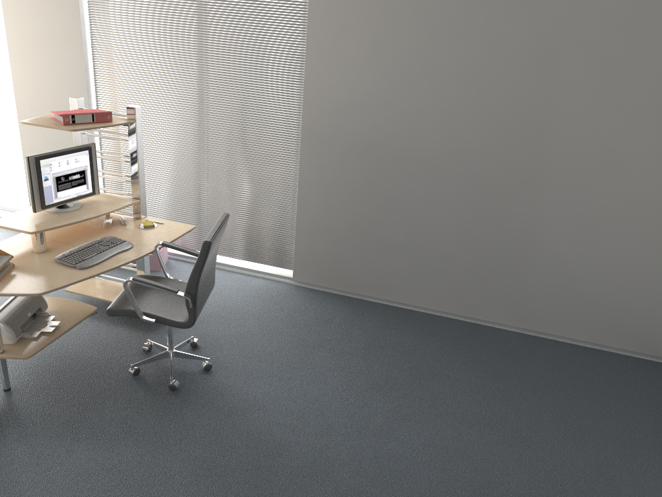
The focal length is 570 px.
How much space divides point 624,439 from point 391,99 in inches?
109

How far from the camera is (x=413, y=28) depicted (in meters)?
4.08

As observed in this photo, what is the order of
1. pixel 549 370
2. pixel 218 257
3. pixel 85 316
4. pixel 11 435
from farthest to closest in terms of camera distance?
pixel 218 257, pixel 549 370, pixel 85 316, pixel 11 435

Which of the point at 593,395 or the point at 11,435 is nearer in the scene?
the point at 11,435

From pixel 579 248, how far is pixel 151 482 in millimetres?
3325

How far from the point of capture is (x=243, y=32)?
452 centimetres

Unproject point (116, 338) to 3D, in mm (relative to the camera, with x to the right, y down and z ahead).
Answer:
(-1548, 647, 4142)

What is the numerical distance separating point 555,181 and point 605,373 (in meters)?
1.46

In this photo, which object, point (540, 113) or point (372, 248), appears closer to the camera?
point (540, 113)

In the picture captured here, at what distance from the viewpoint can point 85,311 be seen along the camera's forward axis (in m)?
3.91

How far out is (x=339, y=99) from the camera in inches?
174

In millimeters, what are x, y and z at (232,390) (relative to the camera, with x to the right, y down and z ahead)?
(-636, 916, 3701)

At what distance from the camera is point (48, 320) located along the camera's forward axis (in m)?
3.75

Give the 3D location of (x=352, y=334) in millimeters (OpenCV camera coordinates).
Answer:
(162, 666, 4427)

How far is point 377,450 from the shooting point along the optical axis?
331cm

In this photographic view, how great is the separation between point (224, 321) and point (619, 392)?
2.92 metres

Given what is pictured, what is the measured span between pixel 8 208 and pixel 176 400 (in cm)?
359

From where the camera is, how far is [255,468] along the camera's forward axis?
3108 millimetres

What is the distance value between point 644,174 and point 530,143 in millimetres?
794

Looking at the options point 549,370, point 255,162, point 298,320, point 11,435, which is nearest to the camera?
point 11,435

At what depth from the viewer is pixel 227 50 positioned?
4.61 meters

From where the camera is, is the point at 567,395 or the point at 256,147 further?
the point at 256,147

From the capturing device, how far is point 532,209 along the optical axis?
169 inches
